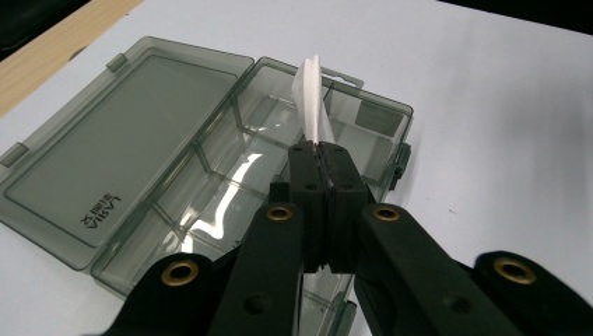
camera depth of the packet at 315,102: 117 mm.
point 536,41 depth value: 336 mm.
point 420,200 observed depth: 234 mm.
